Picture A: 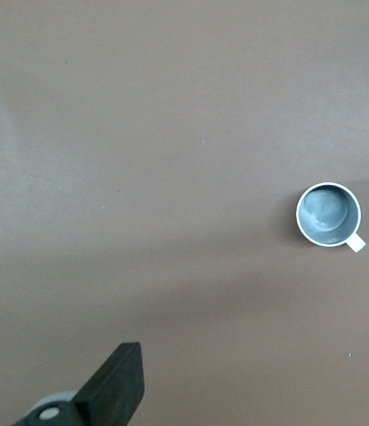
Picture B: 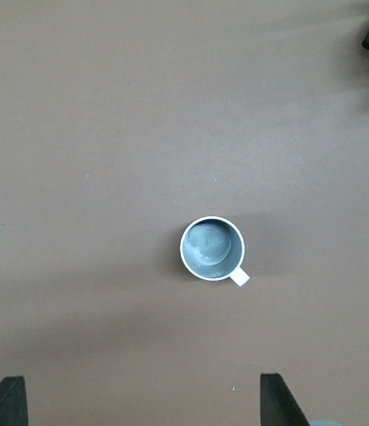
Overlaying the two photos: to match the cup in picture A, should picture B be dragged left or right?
right
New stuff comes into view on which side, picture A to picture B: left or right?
right
